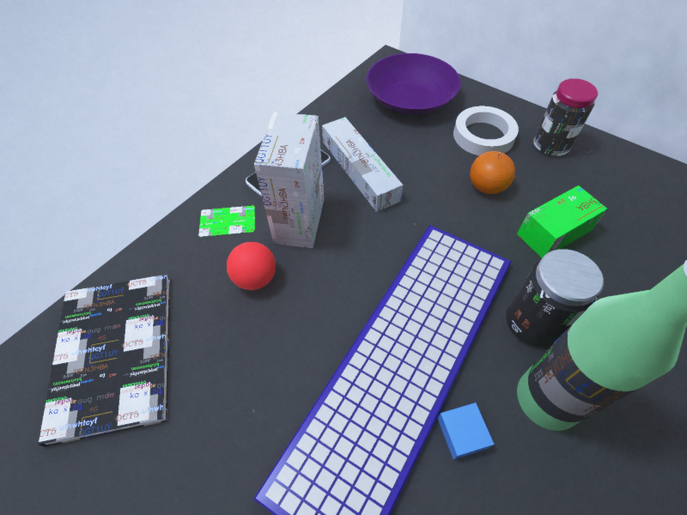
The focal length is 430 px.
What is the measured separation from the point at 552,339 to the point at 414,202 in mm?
292

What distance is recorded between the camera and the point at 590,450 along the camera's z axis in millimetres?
496

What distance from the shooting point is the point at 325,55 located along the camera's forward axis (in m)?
2.48

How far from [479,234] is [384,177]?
0.17 metres

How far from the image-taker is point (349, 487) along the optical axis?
1.516ft

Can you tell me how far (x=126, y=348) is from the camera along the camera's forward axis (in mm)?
557

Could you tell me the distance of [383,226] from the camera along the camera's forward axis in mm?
682

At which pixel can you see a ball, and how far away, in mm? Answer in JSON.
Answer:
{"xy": [251, 265], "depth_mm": 570}

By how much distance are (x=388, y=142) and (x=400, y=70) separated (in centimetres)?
19.7

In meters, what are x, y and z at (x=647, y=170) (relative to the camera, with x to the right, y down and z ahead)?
(0.520, -0.149, 0.743)

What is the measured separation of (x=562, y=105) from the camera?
0.69 meters

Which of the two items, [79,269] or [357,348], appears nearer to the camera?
[357,348]

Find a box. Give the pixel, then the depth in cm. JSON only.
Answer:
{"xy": [362, 164], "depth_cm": 70.4}

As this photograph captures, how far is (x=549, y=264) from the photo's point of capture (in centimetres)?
49.0

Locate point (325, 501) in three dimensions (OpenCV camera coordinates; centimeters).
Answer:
(-1.9, 25.6, 45.5)

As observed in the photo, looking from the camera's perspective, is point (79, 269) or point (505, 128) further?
point (79, 269)

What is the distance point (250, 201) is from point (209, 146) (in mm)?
1493

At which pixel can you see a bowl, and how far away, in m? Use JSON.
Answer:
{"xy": [413, 82], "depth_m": 0.883}

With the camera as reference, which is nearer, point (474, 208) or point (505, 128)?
point (474, 208)

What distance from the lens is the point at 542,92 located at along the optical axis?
90.7 cm
